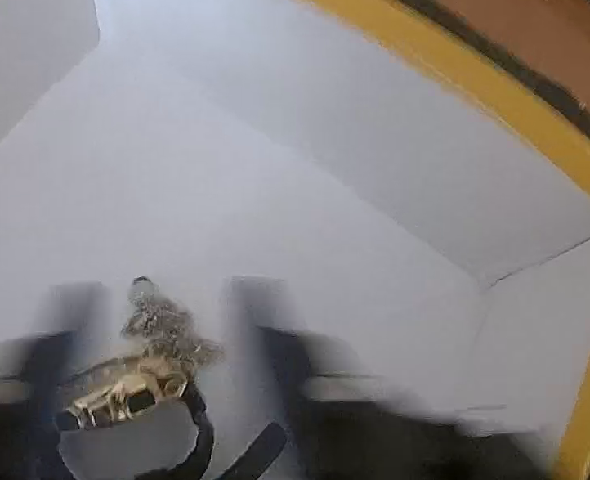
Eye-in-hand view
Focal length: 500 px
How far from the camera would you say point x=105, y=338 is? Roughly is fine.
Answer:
0.19m
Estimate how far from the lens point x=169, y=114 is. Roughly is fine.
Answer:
0.22m
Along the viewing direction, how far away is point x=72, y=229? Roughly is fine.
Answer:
0.20m
